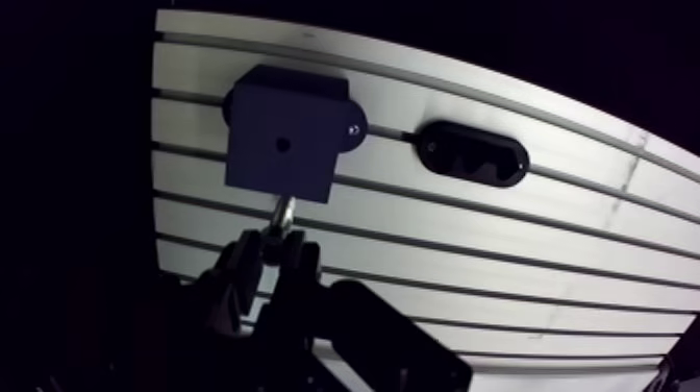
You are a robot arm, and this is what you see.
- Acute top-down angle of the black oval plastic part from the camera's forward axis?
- 85 deg
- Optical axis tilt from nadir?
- 27 deg
